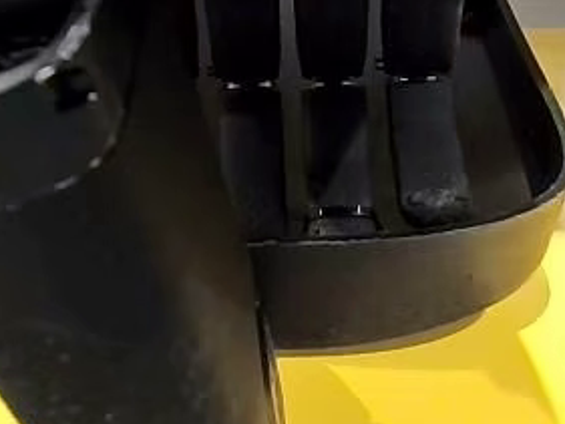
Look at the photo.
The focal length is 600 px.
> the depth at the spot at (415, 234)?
4.5 in or so.
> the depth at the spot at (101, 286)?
2.3 in or so.
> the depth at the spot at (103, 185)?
2.2 in or so.
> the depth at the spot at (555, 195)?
5.0 in or so.
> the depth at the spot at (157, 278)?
2.5 in or so.
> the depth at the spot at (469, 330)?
6.1 in or so.
